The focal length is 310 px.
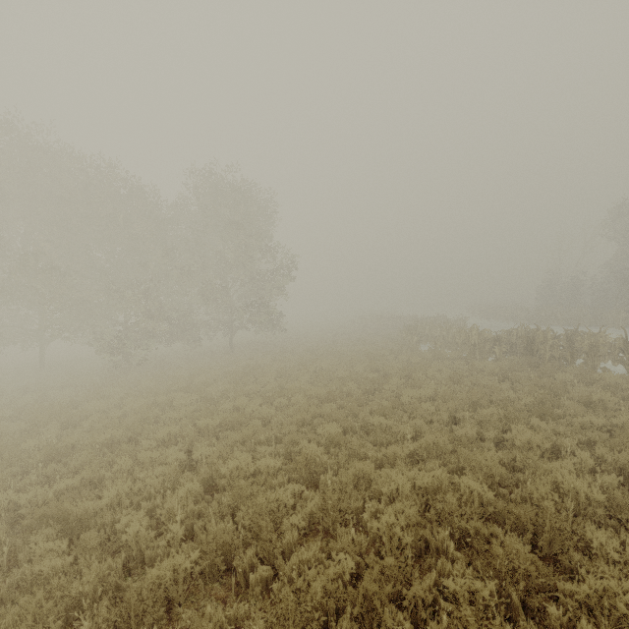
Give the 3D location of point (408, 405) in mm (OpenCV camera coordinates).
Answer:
(3117, 3019, 10445)

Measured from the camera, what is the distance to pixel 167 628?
12.6 feet

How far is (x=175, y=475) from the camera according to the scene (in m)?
7.08

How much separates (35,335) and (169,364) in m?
10.7

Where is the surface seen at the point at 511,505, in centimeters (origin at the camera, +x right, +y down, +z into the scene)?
(300, 291, 479)

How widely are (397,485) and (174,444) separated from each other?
645 centimetres

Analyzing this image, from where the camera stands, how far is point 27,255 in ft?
57.4

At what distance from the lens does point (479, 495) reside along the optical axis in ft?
18.8

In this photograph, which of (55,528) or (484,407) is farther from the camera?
(484,407)

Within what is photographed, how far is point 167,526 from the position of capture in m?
5.38

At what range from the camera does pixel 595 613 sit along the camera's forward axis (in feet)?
11.2

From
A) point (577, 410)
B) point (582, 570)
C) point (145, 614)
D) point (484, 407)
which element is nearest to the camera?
point (582, 570)

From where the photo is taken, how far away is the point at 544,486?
5086 millimetres

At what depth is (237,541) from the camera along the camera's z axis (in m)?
4.60

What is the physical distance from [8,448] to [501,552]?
1172 cm

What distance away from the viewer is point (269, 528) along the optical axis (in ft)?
14.9

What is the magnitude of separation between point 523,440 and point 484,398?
366 cm

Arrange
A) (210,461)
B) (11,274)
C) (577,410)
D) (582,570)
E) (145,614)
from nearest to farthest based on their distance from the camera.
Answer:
(582,570), (145,614), (210,461), (577,410), (11,274)

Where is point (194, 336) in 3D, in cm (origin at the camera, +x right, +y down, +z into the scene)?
(-937, 172, 2448)

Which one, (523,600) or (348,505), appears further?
(348,505)

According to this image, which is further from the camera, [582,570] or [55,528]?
[55,528]
